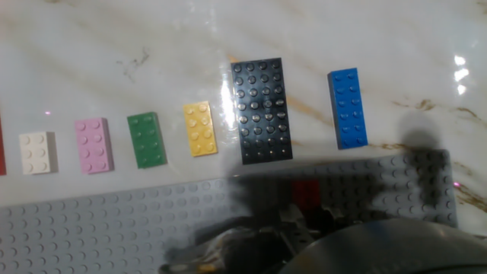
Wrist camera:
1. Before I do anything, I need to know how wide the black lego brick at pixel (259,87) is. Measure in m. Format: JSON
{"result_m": 0.031}
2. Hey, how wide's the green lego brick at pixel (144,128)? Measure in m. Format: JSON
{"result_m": 0.017}
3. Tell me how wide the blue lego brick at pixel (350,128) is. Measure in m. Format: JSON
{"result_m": 0.017}
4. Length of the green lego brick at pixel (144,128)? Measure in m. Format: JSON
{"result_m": 0.032}
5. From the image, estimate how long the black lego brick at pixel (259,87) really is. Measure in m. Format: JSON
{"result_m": 0.064}
